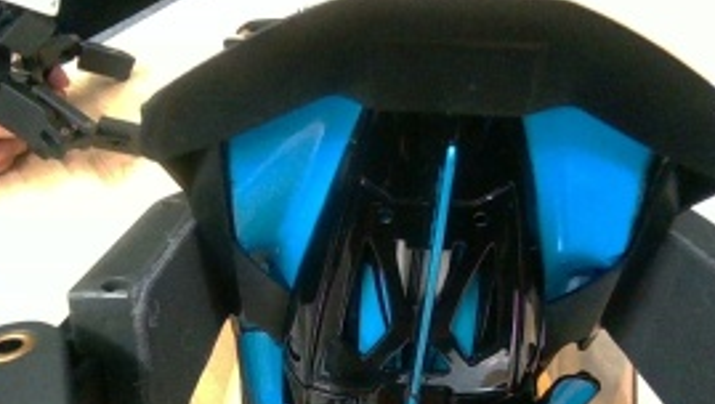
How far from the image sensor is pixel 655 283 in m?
0.087

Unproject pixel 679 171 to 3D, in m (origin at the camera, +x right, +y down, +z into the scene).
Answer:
(0.044, -0.004, 0.079)

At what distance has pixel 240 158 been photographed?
0.077 meters

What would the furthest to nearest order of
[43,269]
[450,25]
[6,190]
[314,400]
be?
[6,190], [43,269], [314,400], [450,25]

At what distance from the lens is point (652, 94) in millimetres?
67

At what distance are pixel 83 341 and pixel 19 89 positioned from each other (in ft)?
1.165

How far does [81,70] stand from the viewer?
0.501 m

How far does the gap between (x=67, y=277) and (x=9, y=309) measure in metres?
0.039

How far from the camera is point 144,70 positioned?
484mm

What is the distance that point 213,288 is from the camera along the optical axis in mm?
90

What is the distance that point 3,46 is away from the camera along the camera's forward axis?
1.182 feet

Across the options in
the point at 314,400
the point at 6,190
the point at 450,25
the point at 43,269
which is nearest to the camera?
the point at 450,25

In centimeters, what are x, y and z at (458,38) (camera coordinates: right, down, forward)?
(1.1, -1.8, 6.2)

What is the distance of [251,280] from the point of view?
0.273ft

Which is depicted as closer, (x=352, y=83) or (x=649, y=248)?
(x=352, y=83)

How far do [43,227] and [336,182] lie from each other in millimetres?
383

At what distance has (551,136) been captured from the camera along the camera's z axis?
2.94 inches

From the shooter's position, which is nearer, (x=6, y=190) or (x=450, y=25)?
(x=450, y=25)

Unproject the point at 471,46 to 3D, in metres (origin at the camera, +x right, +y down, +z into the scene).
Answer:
(0.012, -0.017, 0.062)

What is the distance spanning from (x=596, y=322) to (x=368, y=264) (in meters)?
0.037

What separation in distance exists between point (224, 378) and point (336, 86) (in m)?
0.271

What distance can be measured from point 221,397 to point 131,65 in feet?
0.973

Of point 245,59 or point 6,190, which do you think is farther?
point 6,190
